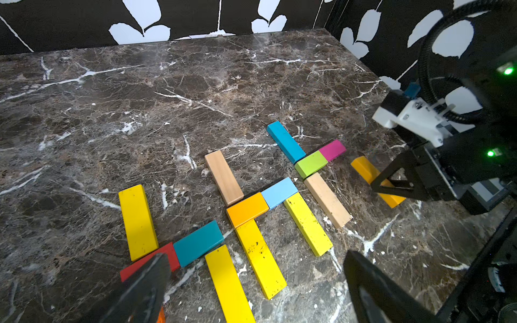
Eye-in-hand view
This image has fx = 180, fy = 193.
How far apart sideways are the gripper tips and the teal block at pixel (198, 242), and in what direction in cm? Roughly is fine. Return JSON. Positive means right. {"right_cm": -7}
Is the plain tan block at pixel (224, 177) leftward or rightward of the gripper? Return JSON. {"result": "left"}
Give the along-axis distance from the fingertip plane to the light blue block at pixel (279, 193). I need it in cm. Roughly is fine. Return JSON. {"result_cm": 18}
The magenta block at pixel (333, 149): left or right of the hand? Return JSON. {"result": "right"}
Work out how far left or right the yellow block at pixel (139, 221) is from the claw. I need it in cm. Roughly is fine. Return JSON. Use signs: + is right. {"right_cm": -15}
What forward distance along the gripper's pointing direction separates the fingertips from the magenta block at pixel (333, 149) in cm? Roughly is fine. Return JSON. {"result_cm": 27}
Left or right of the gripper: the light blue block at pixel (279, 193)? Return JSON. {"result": "right"}
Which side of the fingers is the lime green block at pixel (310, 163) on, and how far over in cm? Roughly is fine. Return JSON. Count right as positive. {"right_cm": 11}
